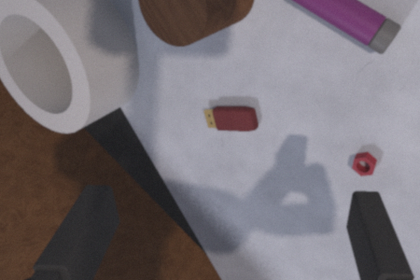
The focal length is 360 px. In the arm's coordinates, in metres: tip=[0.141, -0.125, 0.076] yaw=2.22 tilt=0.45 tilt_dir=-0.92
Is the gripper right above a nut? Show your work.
Nut: pixel (361, 168)
Where the gripper would land: (317, 100)
Error right in the picture ~ 0.034 m
Error up in the picture ~ -0.038 m
Picture right, in the arm's axes = (cos(yaw), sin(yaw)) = (cos(2.22), sin(2.22)) = (-0.605, 0.797)
Picture up, in the arm's axes = (-sin(yaw), cos(yaw)) = (-0.797, -0.605)
Move = error right * picture right + error up * picture up = 0.034 * (-0.605, 0.797) + (-0.038) * (-0.797, -0.605) = (0.010, 0.050) m
Target = tip + move = (0.141, -0.125) + (0.010, 0.050) = (0.151, -0.075) m
Distance to move = sqrt(0.010**2 + 0.050**2) = 0.051 m
Lined up (within 0.02 m)? 0.051 >= 0.02, so no
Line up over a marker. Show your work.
Marker: pixel (332, 5)
Where the gripper would land: (317, 100)
Error right in the picture ~ 0.007 m
Error up in the picture ~ 0.061 m
Picture right, in the arm's axes = (cos(yaw), sin(yaw)) = (cos(2.22), sin(2.22)) = (-0.605, 0.797)
Picture up, in the arm's axes = (-sin(yaw), cos(yaw)) = (-0.797, -0.605)
Move = error right * picture right + error up * picture up = 0.007 * (-0.605, 0.797) + 0.061 * (-0.797, -0.605) = (-0.053, -0.031) m
Target = tip + move = (0.141, -0.125) + (-0.053, -0.031) = (0.088, -0.156) m
Distance to move = sqrt((-0.053)**2 + (-0.031)**2) = 0.061 m
Lined up before moving (within 0.02 m)? 0.061 >= 0.02, so no
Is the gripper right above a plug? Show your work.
Plug: pixel (231, 118)
Where the gripper would land: (317, 100)
Error right in the picture ~ -0.057 m
Error up in the picture ~ -0.025 m
Picture right, in the arm's axes = (cos(yaw), sin(yaw)) = (cos(2.22), sin(2.22)) = (-0.605, 0.797)
Picture up, in the arm's axes = (-sin(yaw), cos(yaw)) = (-0.797, -0.605)
Move = error right * picture right + error up * picture up = -0.057 * (-0.605, 0.797) + (-0.025) * (-0.797, -0.605) = (0.054, -0.030) m
Target = tip + move = (0.141, -0.125) + (0.054, -0.030) = (0.195, -0.155) m
Distance to move = sqrt(0.054**2 + (-0.030)**2) = 0.062 m
Lined up (within 0.02 m)? 0.062 >= 0.02, so no
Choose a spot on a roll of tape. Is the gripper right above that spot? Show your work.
Roll of tape: pixel (80, 42)
Where the gripper would land: (317, 100)
Error right in the picture ~ -0.150 m
Error up in the picture ~ 0.025 m
Picture right, in the arm's axes = (cos(yaw), sin(yaw)) = (cos(2.22), sin(2.22)) = (-0.605, 0.797)
Picture up, in the arm's axes = (-sin(yaw), cos(yaw)) = (-0.797, -0.605)
Move = error right * picture right + error up * picture up = -0.150 * (-0.605, 0.797) + 0.025 * (-0.797, -0.605) = (0.071, -0.135) m
Target = tip + move = (0.141, -0.125) + (0.071, -0.135) = (0.212, -0.260) m
Distance to move = sqrt(0.071**2 + (-0.135)**2) = 0.153 m
Lined up (within 0.02 m)? 0.153 >= 0.02, so no
